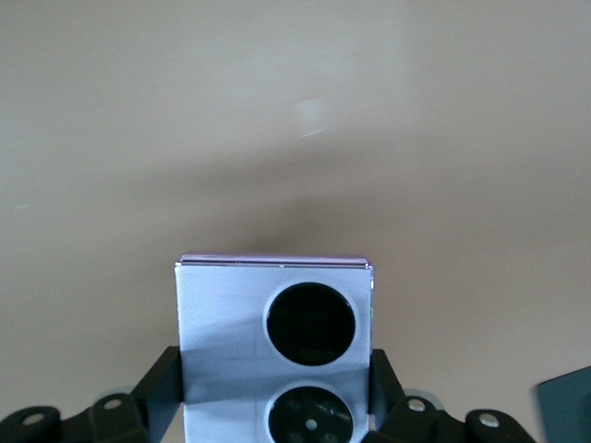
Q1. Could you work out the distance between the point at (422, 15) and the phone at (274, 305)?
[A] 44.0cm [B] 29.4cm
A1. B

Q2. Report the depth value at the point at (167, 42).
[A] 29.6cm [B] 46.8cm
A2. A

Q3. Range to the point at (506, 193)?
[A] 35.2cm [B] 66.1cm [C] 18.7cm
A3. A

